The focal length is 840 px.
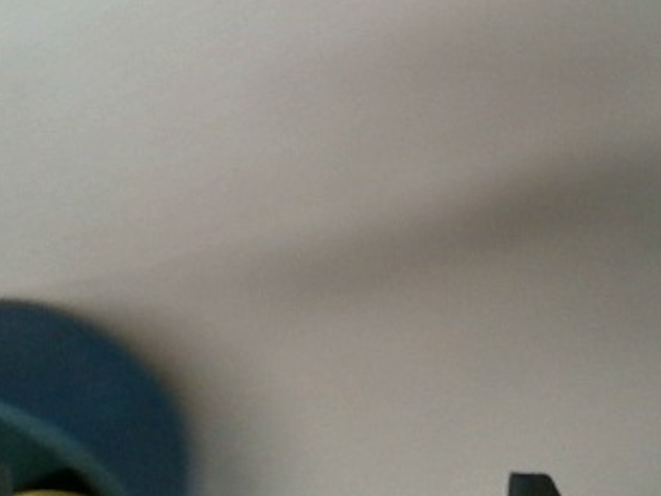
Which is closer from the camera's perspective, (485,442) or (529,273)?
(529,273)

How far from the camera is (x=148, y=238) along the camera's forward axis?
1.143 ft

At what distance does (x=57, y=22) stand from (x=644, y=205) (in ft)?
0.794

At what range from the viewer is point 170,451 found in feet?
1.142

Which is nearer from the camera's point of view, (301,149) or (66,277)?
(301,149)

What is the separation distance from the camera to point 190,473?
37.0cm

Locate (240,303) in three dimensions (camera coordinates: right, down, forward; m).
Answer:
(-0.038, 0.023, 0.356)

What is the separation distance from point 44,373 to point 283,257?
0.102m

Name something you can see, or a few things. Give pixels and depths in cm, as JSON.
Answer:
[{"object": "pot", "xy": [38, 375], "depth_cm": 31.1}]

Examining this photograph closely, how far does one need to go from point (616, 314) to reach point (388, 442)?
0.112 m

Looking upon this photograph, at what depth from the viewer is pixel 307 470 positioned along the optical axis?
0.382m

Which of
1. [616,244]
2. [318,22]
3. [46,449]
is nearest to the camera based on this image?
[318,22]

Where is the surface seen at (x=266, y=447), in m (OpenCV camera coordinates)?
(-0.028, 0.087, 0.379)

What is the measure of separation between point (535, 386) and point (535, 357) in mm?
13

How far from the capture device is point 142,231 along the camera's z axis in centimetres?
34.7

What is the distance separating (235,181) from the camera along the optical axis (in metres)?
0.339

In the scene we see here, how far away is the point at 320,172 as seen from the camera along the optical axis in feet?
1.102

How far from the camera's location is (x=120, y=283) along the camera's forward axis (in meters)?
0.356
